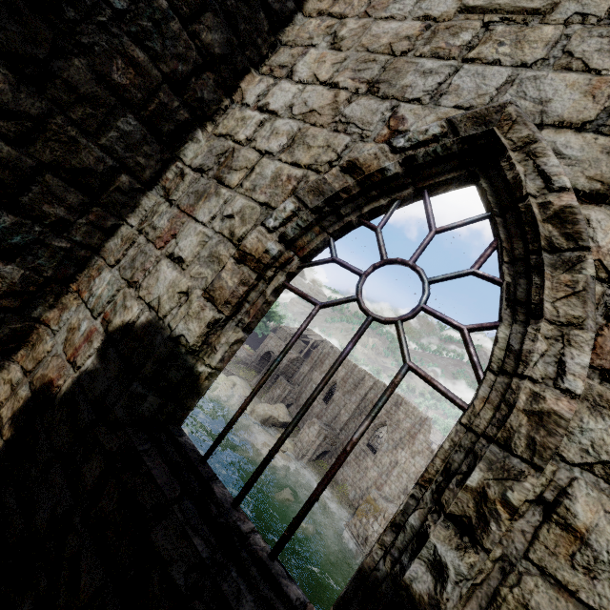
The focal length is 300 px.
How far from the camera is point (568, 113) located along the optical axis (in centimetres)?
181

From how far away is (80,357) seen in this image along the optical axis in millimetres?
2621

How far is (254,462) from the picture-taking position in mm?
24797

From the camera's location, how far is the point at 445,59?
2.32 metres

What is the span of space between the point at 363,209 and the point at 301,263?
618 millimetres

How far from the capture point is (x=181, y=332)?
2.23m

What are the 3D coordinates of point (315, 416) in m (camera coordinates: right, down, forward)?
(1.23, 12.49, 34.31)

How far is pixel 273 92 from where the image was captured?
9.79 feet

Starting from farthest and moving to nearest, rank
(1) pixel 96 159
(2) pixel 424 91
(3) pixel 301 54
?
(3) pixel 301 54
(1) pixel 96 159
(2) pixel 424 91

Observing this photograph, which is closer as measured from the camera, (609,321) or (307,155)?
(609,321)

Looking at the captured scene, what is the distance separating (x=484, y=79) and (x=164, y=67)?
2579 mm

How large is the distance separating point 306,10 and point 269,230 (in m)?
2.78

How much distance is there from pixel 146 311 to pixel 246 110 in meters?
2.19

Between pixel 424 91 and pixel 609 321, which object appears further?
pixel 424 91

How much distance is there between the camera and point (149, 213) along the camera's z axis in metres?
3.02

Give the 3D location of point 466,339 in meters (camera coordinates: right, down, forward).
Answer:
(0.93, 0.20, 1.76)

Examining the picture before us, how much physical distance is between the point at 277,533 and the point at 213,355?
21.4 meters

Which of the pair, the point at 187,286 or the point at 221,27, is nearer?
the point at 187,286

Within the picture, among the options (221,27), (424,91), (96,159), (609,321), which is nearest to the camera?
(609,321)

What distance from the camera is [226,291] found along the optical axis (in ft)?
7.42

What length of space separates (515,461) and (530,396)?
0.29 metres

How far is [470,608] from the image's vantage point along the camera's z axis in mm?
1223

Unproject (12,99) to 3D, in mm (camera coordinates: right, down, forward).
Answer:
(-2035, -1431, 2125)
